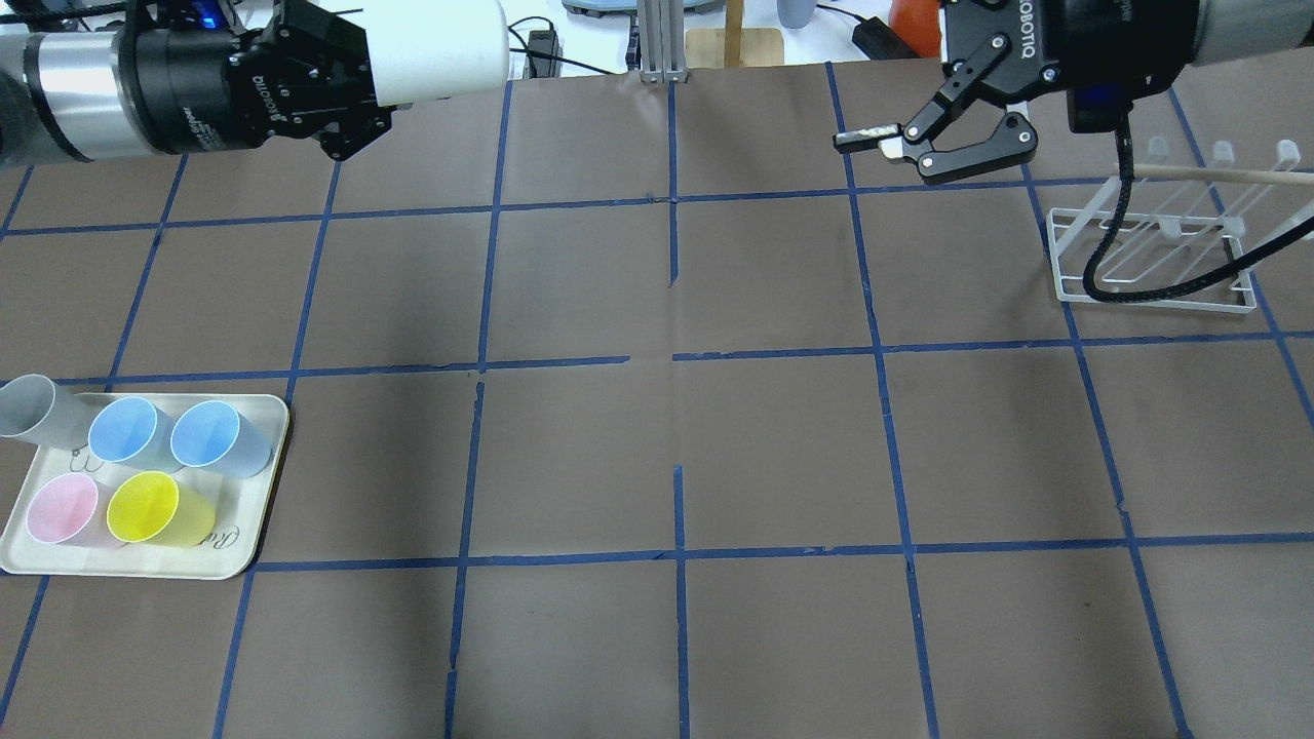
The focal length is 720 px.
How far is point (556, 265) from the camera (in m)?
0.95
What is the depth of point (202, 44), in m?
0.43
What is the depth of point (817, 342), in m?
0.88
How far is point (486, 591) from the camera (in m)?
0.78
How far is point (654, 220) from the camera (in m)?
0.97
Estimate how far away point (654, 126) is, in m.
1.03
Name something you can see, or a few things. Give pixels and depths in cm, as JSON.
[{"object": "yellow plastic cup", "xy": [147, 507], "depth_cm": 80.6}, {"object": "black power adapter", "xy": [874, 37], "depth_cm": 115.3}, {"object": "wooden mug tree stand", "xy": [735, 45], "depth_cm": 116.9}, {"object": "grey plastic cup", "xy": [34, 410], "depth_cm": 83.3}, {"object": "cream plastic tray", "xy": [161, 487], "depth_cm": 79.9}, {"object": "blue-grey cup on desk", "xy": [787, 9], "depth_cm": 117.6}]
